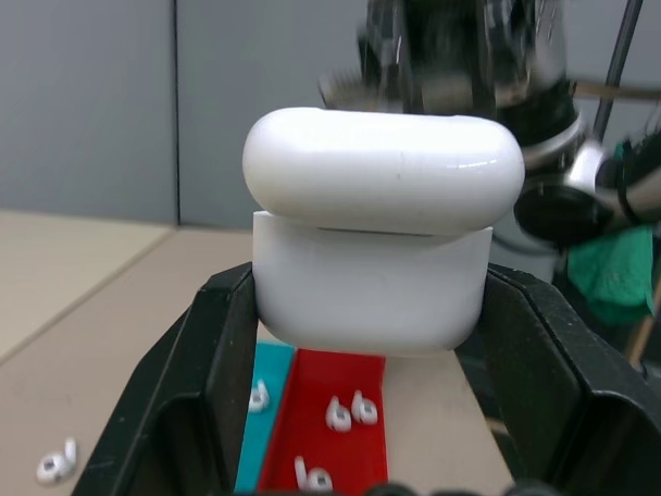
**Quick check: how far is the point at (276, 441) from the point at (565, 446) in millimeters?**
241 millimeters

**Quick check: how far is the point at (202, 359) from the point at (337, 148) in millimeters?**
40 millimeters

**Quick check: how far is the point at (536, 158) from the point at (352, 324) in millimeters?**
265 millimeters

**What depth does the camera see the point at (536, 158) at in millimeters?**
300 millimeters

